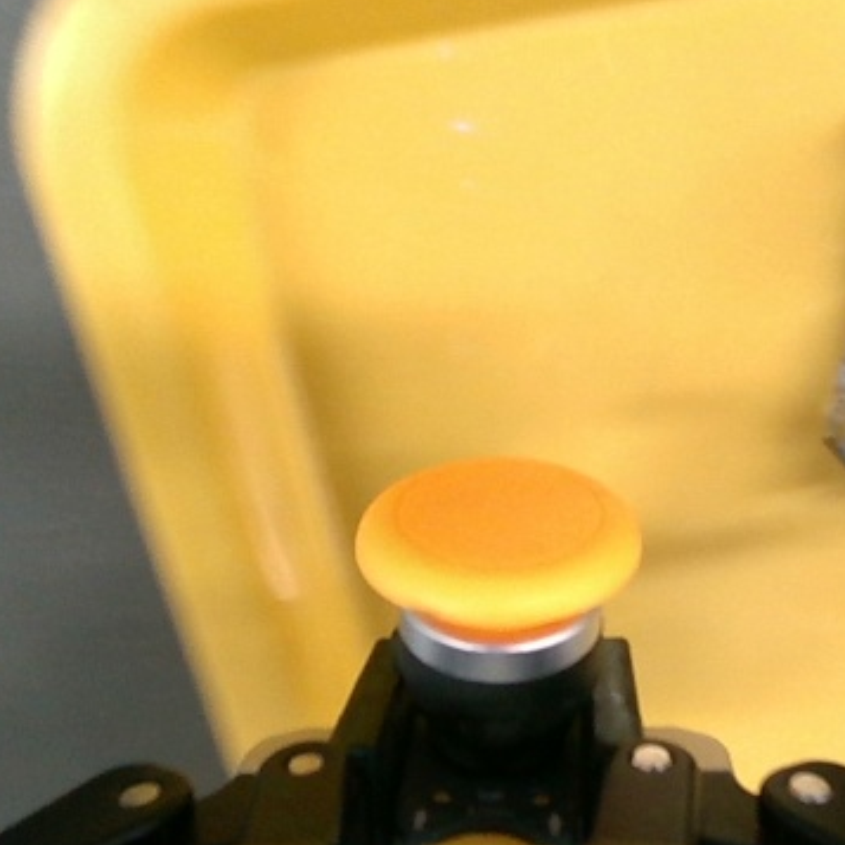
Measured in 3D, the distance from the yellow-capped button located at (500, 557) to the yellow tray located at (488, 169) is 8 cm.
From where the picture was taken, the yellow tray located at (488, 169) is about 18 cm away.
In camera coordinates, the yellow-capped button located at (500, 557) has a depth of 13 cm.
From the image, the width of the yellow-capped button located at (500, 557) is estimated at 4 cm.
